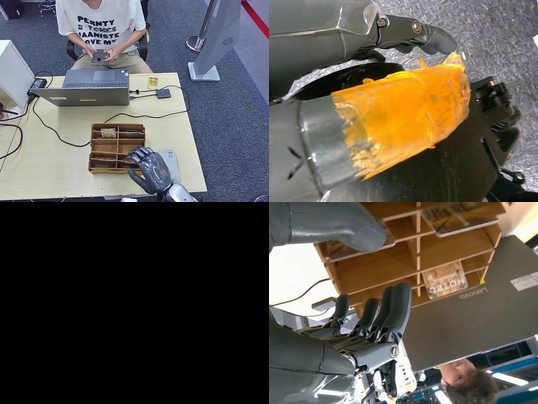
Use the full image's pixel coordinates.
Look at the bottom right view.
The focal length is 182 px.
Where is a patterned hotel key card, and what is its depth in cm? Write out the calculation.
Position in the image: (445, 280)
Endpoints: (425, 286), (464, 273)
Apparent span = √((464 − 425)² + (286 − 273)²) = 41 px
Real span ≈ 5.4 cm
Distance = focal length × real span / apparent span = 182 × 5.4 / 41 = 24.0 cm
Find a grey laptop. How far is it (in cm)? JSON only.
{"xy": [477, 316], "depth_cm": 36.2}
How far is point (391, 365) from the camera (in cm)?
207.1
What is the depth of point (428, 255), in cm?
22.9
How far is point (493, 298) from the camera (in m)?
0.375
